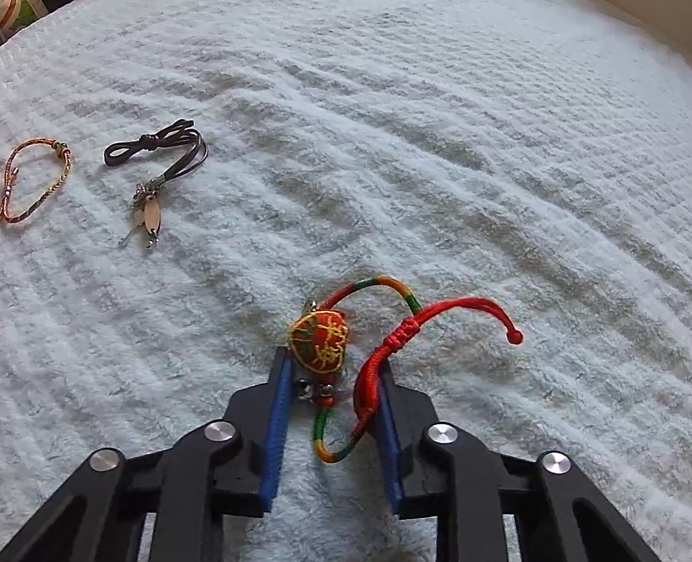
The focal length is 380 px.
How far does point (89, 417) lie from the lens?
4.10 inches

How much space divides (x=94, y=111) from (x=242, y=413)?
255 mm

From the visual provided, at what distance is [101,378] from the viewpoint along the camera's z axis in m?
0.113

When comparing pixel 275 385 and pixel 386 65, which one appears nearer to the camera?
pixel 275 385

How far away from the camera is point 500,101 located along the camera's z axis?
0.734 ft

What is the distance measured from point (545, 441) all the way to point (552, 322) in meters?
0.048

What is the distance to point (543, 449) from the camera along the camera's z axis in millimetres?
105

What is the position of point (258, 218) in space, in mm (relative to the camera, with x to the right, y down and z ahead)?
(-37, -26, 154)

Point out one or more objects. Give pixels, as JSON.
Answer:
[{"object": "red string bracelet", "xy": [376, 367]}]

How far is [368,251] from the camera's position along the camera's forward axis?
14.5 cm

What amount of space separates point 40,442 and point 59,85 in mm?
322

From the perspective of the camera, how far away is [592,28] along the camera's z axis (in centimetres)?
42.3

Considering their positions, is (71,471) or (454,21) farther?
(454,21)

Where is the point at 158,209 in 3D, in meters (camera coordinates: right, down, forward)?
(-0.085, -0.033, 0.155)

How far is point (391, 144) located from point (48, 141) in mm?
228

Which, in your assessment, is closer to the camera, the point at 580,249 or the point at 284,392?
the point at 284,392

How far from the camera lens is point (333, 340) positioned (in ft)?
0.373

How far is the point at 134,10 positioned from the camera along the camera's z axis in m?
0.355
